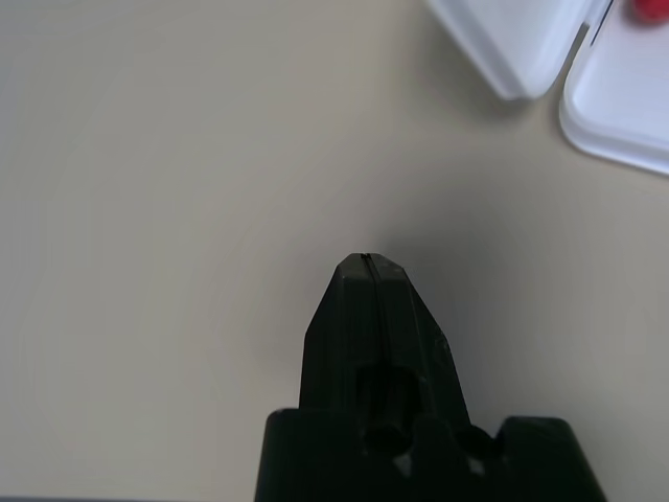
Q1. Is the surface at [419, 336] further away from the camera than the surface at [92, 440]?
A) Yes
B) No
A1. B

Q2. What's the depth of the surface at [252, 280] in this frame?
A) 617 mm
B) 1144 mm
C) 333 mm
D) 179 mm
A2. D

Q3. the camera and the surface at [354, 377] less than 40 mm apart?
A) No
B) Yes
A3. A

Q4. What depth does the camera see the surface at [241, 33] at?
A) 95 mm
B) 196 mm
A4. B

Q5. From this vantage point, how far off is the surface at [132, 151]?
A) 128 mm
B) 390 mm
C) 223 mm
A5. C

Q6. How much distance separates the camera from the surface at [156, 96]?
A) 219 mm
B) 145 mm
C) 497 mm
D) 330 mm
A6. A

